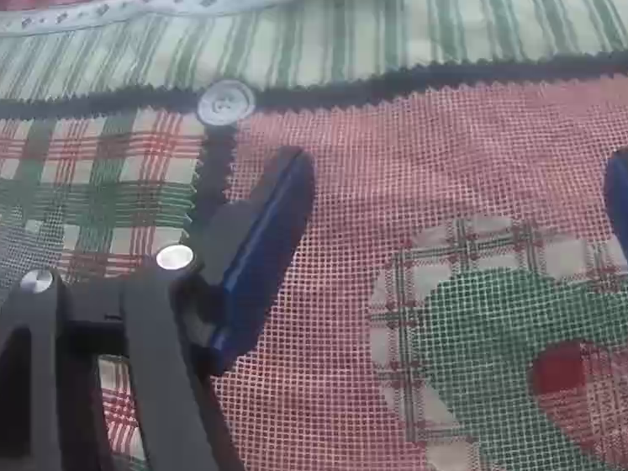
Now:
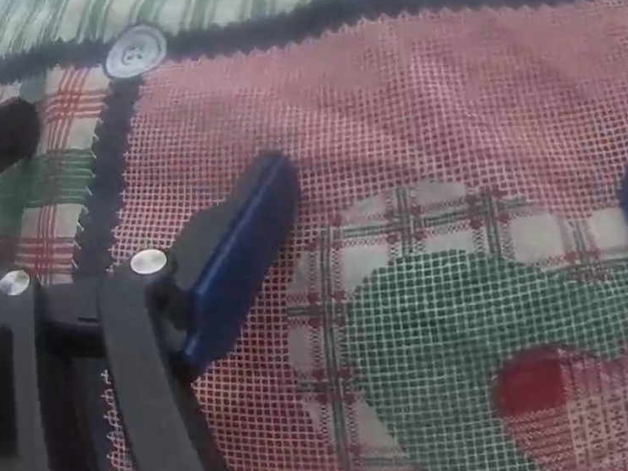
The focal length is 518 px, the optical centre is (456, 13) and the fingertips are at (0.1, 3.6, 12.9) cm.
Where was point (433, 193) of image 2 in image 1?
[486, 224]
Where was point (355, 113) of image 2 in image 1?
[424, 162]
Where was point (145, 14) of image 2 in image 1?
[231, 70]
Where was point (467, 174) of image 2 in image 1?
[512, 210]
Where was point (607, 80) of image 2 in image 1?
[624, 139]
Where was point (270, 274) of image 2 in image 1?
[353, 289]
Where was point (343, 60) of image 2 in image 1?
[413, 121]
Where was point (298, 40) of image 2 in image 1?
[374, 103]
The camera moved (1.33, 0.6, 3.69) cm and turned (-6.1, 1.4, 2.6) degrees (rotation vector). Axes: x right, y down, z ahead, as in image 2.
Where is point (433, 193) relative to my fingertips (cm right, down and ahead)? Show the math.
In image 1: (486, 224)
Lens distortion: too large to triangulate
Depth ≈ 11.2 cm
Right of the camera ≈ -0.5 cm
Down from the camera ≈ 4.1 cm
Offset = (right, down, depth) − fingertips = (-0.5, 4.1, 11.2) − (0.1, 3.6, 12.9) = (-0.6, 0.5, -1.7) cm
Between the fingers? yes
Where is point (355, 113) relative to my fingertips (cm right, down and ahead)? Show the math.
In image 1: (424, 162)
Lens distortion: small
Corrected for the turn = (424, 162) rotated by (6.1, -1.4, -2.6) degrees = (418, 106)
Disparity in x = 418 − 355 = 63 px
Pixels from centre = 418 − 456 = -38 px
Depth = (focal length × move right − pixels from centre × move ahead) / disparity = (518 × 1.33 − (-38) × 3.69) / 63 = (688.94 − (-140.22)) / 63 = 829.16 / 63 = 13.2 cm
Right of the camera = (x − centre x) × depth / focal length = (355 − 456) × 13.2 / 518 = -2.6 cm
Down from the camera = (y − centre y) × depth / focal length = (113 − 13) × 13.2 / 518 = 2.5 cm
Offset = (right, down, depth) − fingertips = (-2.6, 2.5, 13.2) − (0.1, 3.6, 12.9) = (-2.7, -1.1, 0.3) cm
Between the fingers? maybe
